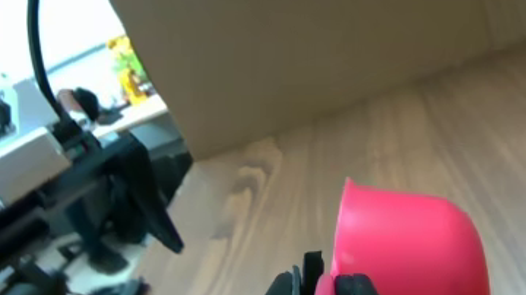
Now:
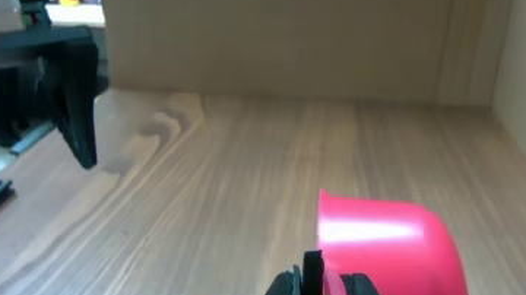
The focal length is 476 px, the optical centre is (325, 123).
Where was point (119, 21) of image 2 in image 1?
[179, 103]
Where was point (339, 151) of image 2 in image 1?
[416, 137]
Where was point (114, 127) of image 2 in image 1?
[210, 196]
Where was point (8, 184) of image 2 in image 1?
[141, 281]
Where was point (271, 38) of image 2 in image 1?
[312, 59]
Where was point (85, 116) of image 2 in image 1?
[157, 209]
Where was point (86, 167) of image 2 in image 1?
[177, 251]
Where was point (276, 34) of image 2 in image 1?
[316, 52]
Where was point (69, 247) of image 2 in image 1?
out of view
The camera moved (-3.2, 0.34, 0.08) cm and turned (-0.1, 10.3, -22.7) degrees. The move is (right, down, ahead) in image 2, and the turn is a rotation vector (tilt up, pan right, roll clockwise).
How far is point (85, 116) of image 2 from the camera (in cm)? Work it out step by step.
Same point in image 1: (157, 209)
Lens distortion: small
Without the rotation = (157, 209) rotated by (0.1, -10.3, 22.7) degrees = (32, 120)
Shift in x = 32 - 85 = -53 px
Pixels from centre = 32 - 325 = -293 px
Depth = (focal length * move right - pixels from centre * move ahead) / shift = (476 * (-3.2) - (-293) * 0.08) / (-53) = (-1523.2 - (-23.44)) / (-53) = -1499.76 / (-53) = 28.3 cm
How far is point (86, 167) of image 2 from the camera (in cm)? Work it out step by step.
Same point in image 1: (177, 251)
Lens distortion: small
Without the rotation = (177, 251) rotated by (0.1, -10.3, 22.7) degrees = (36, 171)
Shift in x = 36 - 86 = -50 px
Pixels from centre = 36 - 325 = -289 px
Depth = (focal length * move right - pixels from centre * move ahead) / shift = (476 * (-3.2) - (-289) * 0.08) / (-50) = (-1523.2 - (-23.12)) / (-50) = -1500.08 / (-50) = 30.0 cm
